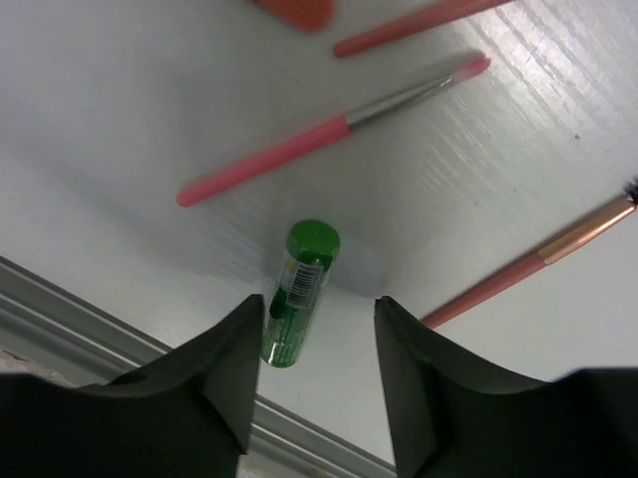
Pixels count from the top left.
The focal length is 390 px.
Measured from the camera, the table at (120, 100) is 12 cm away.
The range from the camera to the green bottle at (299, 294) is 14 cm.
